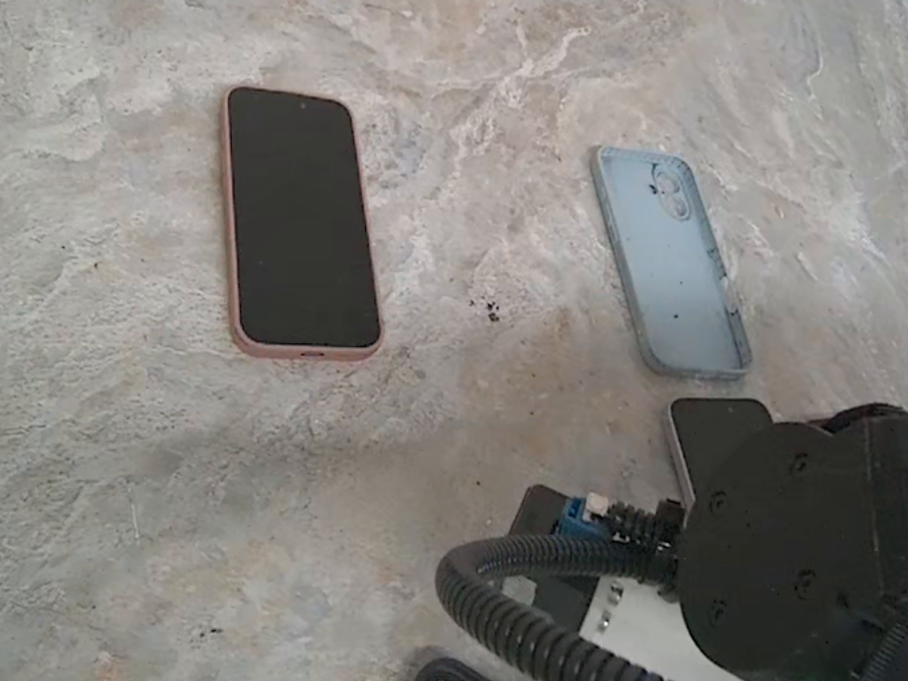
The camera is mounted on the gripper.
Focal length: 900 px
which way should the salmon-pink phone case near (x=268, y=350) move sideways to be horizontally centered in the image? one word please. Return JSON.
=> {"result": "right"}
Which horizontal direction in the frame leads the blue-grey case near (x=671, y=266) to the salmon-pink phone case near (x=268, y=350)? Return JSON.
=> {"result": "left"}
